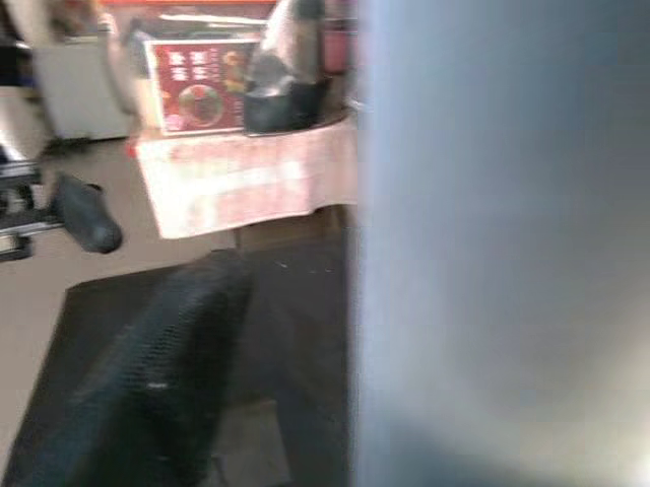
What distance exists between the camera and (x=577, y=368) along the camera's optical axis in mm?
72

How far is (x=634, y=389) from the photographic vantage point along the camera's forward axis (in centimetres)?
7.1

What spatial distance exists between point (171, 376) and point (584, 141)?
0.236 feet

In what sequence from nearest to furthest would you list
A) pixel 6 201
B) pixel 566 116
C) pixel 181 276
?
pixel 566 116 → pixel 181 276 → pixel 6 201

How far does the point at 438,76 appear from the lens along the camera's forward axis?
6.0cm

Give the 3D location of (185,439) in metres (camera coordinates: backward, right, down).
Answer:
(-0.066, -0.023, 0.033)

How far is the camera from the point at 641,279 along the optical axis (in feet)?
0.22

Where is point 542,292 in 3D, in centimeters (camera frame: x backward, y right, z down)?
(-6.9, 3.7, 0.9)

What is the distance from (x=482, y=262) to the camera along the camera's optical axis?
2.71 inches

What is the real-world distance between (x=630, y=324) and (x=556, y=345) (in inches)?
0.47

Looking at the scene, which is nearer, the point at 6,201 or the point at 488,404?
the point at 488,404

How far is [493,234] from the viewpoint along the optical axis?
6.7 centimetres

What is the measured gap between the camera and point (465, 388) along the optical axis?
0.08 meters

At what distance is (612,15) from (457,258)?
39 millimetres

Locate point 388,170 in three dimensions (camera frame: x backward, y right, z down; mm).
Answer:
(-66, 10, -11)

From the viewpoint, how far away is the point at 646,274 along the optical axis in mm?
65

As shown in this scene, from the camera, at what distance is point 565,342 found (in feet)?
0.23

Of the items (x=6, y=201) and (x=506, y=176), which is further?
(x=6, y=201)

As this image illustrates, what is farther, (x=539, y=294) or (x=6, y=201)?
(x=6, y=201)

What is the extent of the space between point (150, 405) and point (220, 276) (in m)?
0.03

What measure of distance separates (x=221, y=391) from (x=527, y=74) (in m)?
0.07

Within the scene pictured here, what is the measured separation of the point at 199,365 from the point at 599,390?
2.79 inches

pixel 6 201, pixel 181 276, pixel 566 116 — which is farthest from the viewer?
pixel 6 201
